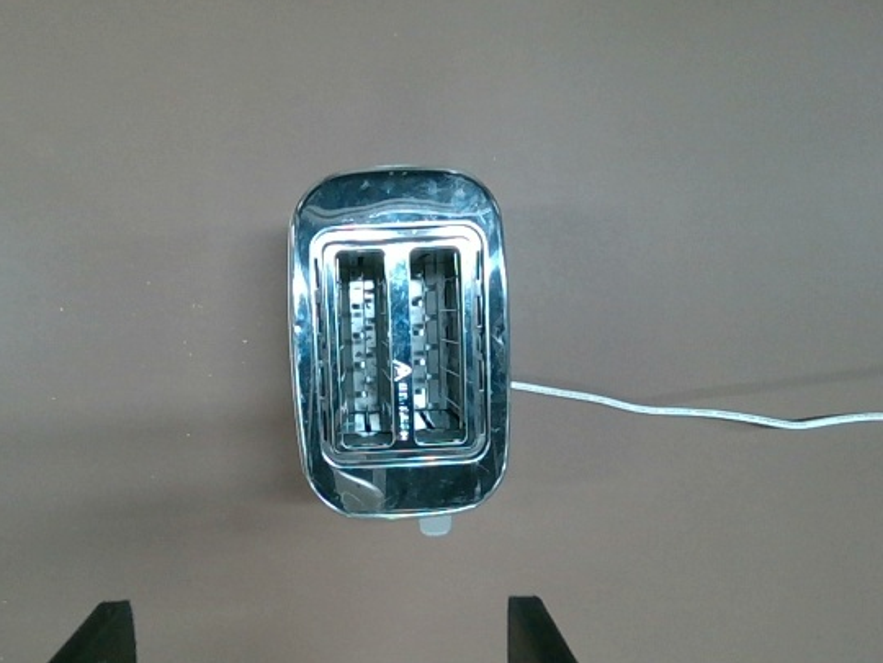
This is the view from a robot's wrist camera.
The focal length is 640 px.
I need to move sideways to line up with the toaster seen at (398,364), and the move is 38 millimeters right.
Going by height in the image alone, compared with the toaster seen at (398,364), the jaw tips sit lower.
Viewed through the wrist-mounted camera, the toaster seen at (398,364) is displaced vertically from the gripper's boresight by 37 millimeters up.
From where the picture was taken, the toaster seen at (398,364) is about 447 millimeters away.
